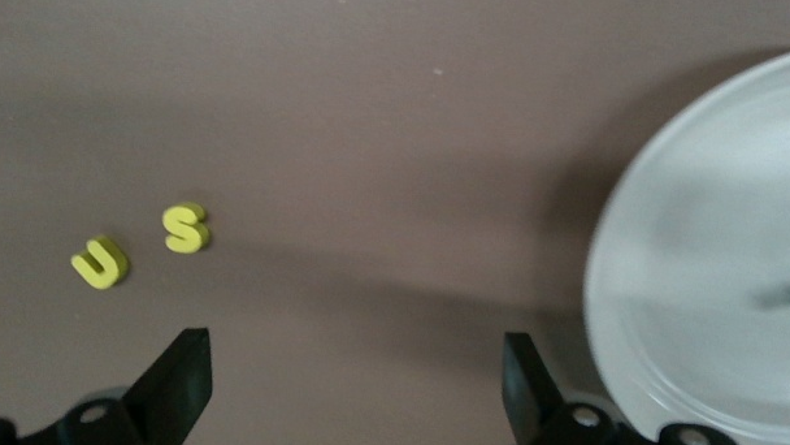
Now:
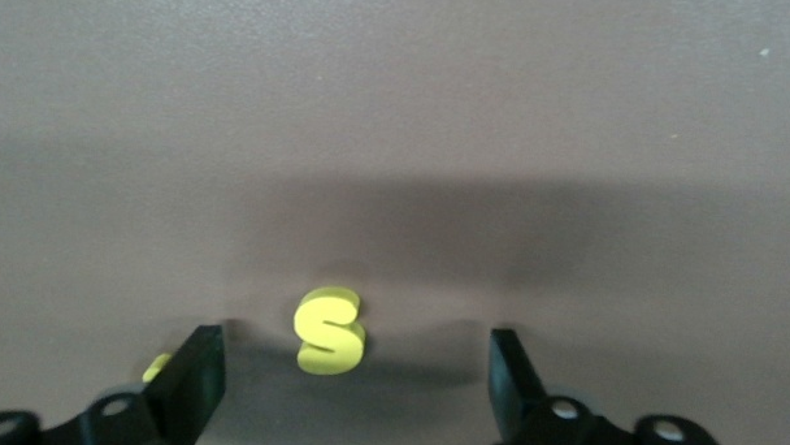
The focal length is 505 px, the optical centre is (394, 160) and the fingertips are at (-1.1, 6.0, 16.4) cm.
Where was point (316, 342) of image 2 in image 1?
[175, 233]
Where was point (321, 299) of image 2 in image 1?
[176, 208]
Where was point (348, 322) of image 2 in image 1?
[193, 222]
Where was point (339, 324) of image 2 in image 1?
[187, 224]
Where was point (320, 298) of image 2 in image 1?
[176, 207]
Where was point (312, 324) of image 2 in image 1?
[172, 223]
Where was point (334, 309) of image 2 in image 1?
[184, 214]
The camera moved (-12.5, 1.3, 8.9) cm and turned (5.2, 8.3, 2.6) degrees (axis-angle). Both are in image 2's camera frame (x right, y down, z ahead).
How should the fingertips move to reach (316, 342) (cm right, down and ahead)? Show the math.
Match in image 1: (175, 233)
Lens distortion: small
Corrected for the turn = (175, 233) rotated by (-5.2, -8.3, -2.6) degrees = (81, 301)
Shift in x = 81 - 316 = -235 px
Pixels from centre = 81 - 394 = -313 px
Depth = (focal length · move right - pixels from centre · move ahead) / shift = (505 · (-12.5) - (-313) · 8.9) / (-235) = (-6312.5 - (-2785.7)) / (-235) = -3526.8 / (-235) = 15.0 cm
Right of the camera = (x - centre x) · depth / focal length = (316 - 394) · 15.0 / 505 = -2.3 cm
Down from the camera = (y - centre y) · depth / focal length = (342 - 160) · 15.0 / 505 = 5.4 cm
From the fingertips = (right, down, depth) - fingertips = (-2.3, 5.4, 15.0) - (-1.1, 6.0, 16.4) = (-1.2, -0.6, -1.4) cm
Between the fingers? yes
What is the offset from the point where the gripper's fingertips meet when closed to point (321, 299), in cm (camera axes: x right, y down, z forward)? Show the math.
Match in image 1: (176, 208)
Lens distortion: small
Corrected for the turn = (176, 208) rotated by (-5.2, -8.3, -2.6) degrees = (82, 273)
Shift in x = 82 - 321 = -239 px
Pixels from centre = 82 - 394 = -312 px
Depth = (focal length · move right - pixels from centre · move ahead) / shift = (505 · (-12.5) - (-312) · 8.9) / (-239) = (-6312.5 - (-2776.8)) / (-239) = -3535.7 / (-239) = 14.8 cm
Right of the camera = (x - centre x) · depth / focal length = (321 - 394) · 14.8 / 505 = -2.1 cm
Down from the camera = (y - centre y) · depth / focal length = (299 - 160) · 14.8 / 505 = 4.1 cm
From the fingertips = (right, down, depth) - fingertips = (-2.1, 4.1, 14.8) - (-1.1, 6.0, 16.4) = (-1.0, -1.9, -1.6) cm
Between the fingers? no
